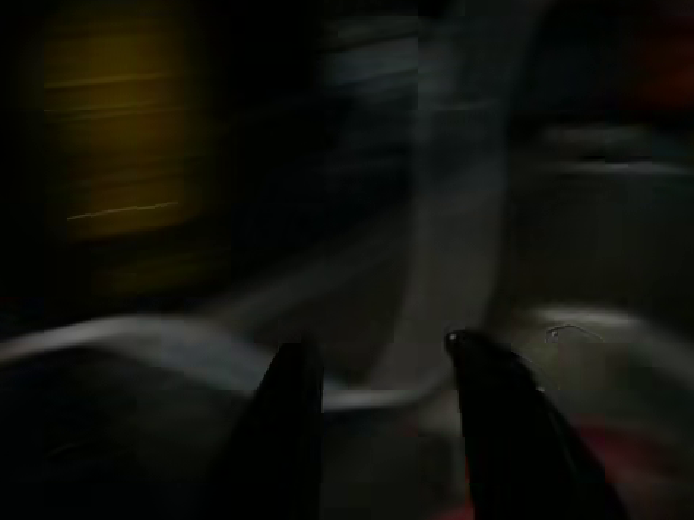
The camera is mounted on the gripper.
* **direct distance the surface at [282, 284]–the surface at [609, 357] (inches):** 15.0
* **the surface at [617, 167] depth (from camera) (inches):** 21.9
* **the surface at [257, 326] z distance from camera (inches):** 14.4
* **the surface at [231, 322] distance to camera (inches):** 14.1
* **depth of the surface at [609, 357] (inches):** 23.4
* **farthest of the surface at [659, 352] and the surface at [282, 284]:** surface at [659, 352]
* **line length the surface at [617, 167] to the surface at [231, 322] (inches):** 15.6
